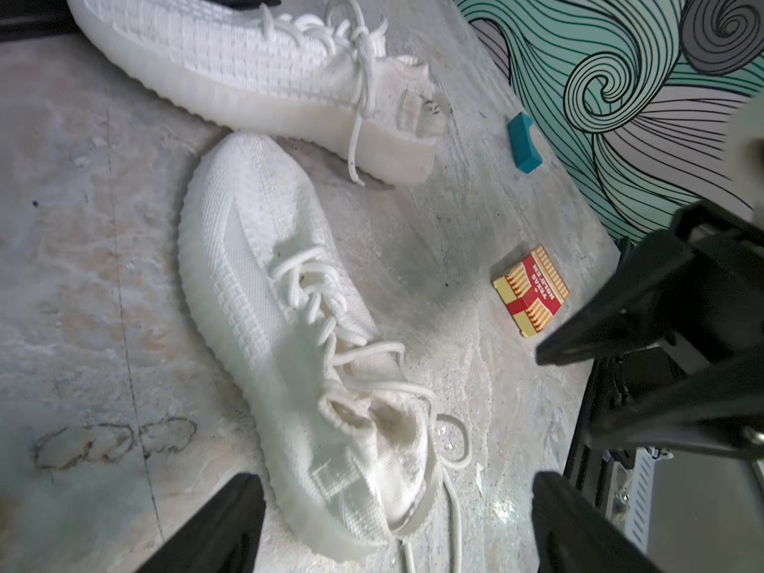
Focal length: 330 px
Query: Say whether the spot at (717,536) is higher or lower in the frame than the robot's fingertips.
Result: Lower
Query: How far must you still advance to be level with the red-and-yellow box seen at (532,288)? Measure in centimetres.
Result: 25.8 centimeters
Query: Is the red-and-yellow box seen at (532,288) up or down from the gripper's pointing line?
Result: Down
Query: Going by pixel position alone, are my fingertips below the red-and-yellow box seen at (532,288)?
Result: Yes
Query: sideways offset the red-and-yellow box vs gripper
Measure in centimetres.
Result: Right by 14.5 centimeters
